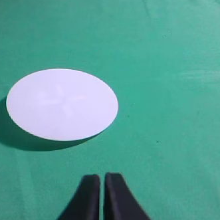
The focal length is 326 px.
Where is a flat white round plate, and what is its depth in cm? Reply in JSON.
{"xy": [62, 104], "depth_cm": 34.2}
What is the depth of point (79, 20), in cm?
52.3
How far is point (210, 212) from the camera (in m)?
0.248
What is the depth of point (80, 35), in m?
0.482
